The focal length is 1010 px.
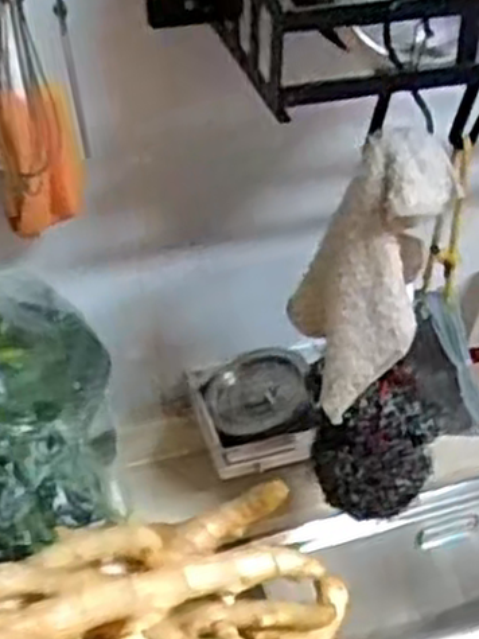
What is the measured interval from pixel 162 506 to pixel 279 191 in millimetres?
257

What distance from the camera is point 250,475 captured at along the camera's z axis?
2.523 feet

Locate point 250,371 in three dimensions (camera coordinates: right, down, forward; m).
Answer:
(0.010, 0.042, 0.789)

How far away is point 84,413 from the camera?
70.7cm

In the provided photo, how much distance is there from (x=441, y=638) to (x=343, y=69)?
2.036 feet

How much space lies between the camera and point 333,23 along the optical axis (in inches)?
20.10

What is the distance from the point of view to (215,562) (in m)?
0.568

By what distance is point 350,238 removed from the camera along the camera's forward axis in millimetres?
554

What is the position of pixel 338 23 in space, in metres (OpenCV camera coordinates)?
(0.049, -0.144, 0.511)

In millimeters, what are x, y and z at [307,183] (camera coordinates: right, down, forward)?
(53, -102, 780)

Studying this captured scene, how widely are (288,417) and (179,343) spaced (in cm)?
11.0

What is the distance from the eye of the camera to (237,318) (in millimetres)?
815

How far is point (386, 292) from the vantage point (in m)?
0.559

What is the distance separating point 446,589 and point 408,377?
0.373 meters

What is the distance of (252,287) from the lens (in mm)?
810

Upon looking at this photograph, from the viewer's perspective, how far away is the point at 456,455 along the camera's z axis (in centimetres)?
80.4

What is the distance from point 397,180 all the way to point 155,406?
1.173 ft
